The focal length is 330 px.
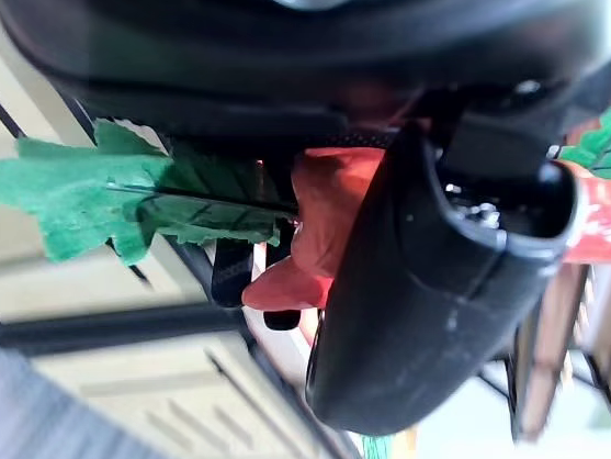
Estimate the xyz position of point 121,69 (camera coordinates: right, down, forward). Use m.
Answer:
(-0.027, -0.024, 0.053)

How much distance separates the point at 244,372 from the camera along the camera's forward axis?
0.59 meters

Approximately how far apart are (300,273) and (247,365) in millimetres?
516

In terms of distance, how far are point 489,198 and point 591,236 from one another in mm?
55

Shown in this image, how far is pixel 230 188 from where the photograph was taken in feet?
0.35

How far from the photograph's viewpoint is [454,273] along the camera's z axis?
50 mm

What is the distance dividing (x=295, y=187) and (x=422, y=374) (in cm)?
5.8

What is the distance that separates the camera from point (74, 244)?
0.346 feet

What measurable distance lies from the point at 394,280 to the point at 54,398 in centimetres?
98.7

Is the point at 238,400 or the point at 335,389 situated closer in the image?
the point at 335,389

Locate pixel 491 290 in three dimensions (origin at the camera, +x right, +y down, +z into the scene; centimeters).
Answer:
(2.9, 0.9, 5.1)

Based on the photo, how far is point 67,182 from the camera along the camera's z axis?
0.315 feet

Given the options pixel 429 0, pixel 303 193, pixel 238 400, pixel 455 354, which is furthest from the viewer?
pixel 238 400

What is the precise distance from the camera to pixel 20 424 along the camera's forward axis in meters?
0.68

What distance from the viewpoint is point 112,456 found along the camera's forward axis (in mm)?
845

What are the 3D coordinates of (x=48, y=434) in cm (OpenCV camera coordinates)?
(-56.9, 45.4, 72.7)

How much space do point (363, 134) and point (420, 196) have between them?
24 mm

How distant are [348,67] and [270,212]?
6.9cm

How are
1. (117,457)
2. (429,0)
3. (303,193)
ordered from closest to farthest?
(429,0)
(303,193)
(117,457)

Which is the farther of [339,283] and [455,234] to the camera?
[339,283]

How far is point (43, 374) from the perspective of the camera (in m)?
0.70

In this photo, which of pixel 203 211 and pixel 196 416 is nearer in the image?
pixel 203 211

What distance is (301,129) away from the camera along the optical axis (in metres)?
0.07
